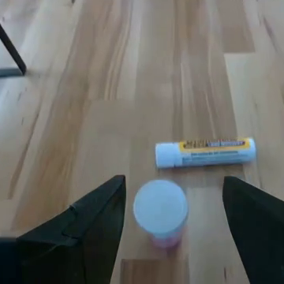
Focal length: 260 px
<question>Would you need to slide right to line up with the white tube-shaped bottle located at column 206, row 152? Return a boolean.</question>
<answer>True</answer>
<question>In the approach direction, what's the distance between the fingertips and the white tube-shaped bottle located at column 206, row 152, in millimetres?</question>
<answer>Roughly 78 mm ahead of the tips.</answer>
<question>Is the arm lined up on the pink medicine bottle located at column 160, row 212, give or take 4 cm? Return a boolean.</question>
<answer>True</answer>
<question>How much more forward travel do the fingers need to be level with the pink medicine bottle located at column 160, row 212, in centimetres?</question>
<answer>Close to 0.6 cm.</answer>
